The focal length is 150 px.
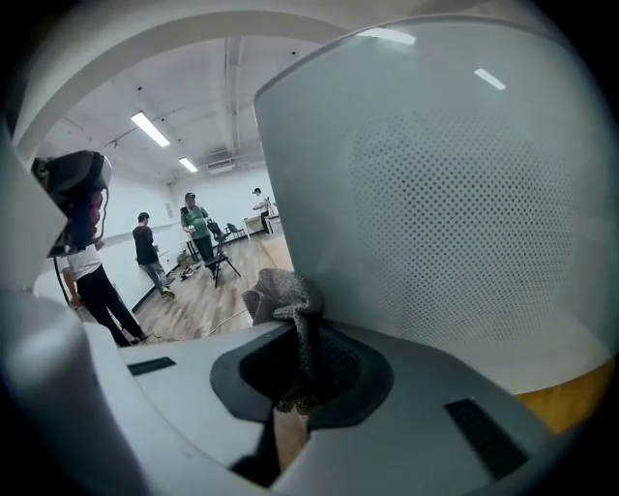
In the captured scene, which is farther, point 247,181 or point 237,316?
point 247,181

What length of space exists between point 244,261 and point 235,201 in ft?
10.36

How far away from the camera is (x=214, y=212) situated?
4.99 metres

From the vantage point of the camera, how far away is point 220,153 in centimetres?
431.5

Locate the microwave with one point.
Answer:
[435, 194]

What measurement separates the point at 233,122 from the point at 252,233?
12.804 feet

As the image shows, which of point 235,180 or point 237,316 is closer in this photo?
point 237,316

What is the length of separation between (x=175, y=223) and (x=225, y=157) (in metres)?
3.03

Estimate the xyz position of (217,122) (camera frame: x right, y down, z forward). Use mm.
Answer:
(-2308, -3160, 2681)

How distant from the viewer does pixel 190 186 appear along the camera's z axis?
4.45 m

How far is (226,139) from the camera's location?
3.61 m

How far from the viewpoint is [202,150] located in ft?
11.90

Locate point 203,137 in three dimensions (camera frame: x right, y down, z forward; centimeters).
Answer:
(-292.4, -308.1, 299.7)

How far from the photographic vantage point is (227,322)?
1.37m

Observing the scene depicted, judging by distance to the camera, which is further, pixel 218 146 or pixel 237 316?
pixel 218 146

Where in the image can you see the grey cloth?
(283,295)

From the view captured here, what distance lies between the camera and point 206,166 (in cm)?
427.1

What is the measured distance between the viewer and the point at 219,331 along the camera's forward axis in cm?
124.2

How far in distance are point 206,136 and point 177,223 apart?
10.634ft
